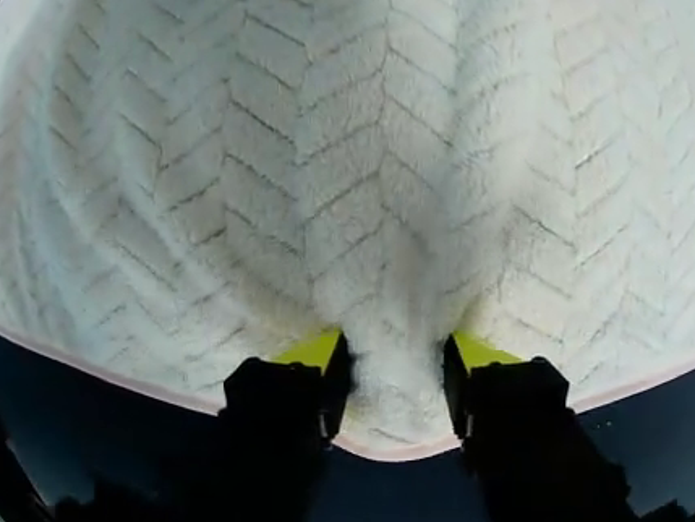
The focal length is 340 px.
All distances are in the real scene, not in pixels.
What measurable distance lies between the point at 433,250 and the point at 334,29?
0.082 meters

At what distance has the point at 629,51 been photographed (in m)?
0.082

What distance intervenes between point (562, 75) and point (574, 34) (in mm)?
22

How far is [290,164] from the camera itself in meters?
0.104

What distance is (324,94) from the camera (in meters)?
0.100

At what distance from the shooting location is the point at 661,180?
86mm

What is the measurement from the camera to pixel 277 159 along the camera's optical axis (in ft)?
0.343

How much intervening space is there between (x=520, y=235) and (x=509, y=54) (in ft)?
0.203

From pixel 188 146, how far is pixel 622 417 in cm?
20.6

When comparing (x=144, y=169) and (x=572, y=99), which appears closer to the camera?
(x=572, y=99)

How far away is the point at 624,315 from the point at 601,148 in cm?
6.2

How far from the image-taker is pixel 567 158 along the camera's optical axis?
91mm

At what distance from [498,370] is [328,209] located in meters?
0.067

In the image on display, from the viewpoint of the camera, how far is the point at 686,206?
8.5cm

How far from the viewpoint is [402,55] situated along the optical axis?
0.096 m

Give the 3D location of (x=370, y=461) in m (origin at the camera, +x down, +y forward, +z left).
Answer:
(0.075, 0.112, -0.006)

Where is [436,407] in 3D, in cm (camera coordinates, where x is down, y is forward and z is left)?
(4.9, 10.4, -2.8)

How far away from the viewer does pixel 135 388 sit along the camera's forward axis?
12.3 cm

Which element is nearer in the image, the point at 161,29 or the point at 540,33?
the point at 540,33

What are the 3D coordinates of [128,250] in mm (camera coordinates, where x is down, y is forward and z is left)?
(-1, 116, 87)
